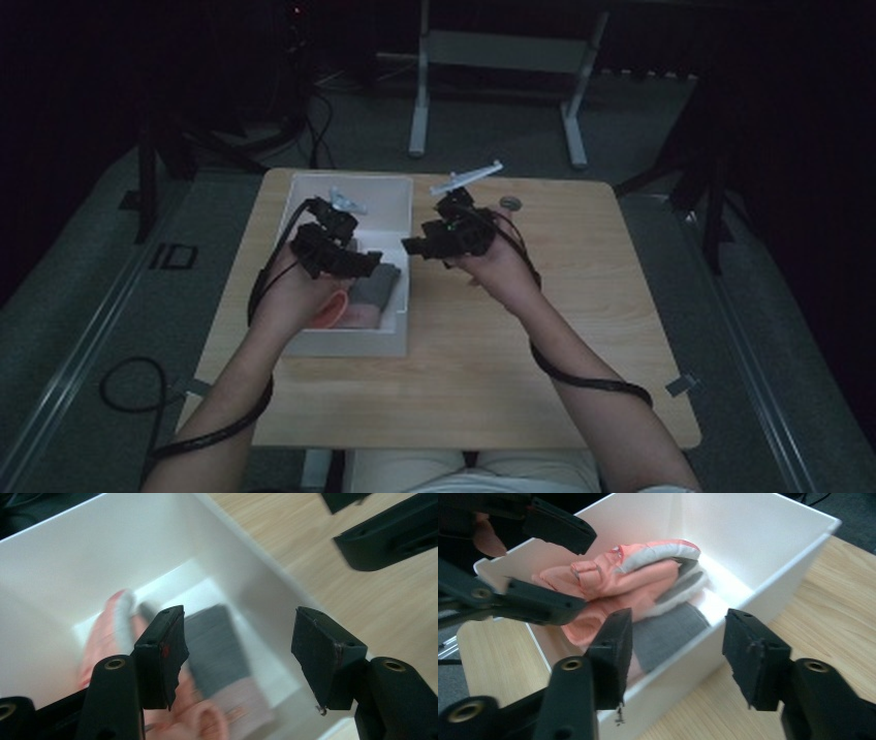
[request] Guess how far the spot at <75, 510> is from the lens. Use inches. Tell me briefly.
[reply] Close to 8.4 in.
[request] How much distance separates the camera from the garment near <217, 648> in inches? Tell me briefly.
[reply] 10.4 in.
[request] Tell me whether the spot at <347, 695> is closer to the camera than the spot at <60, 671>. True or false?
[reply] True
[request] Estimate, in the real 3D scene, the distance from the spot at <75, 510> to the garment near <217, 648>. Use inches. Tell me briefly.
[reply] Just about 7.9 in.
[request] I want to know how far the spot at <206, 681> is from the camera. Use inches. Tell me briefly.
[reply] Around 9.7 in.
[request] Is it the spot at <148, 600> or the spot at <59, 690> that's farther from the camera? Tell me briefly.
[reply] It would be the spot at <148, 600>.
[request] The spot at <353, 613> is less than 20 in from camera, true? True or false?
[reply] True
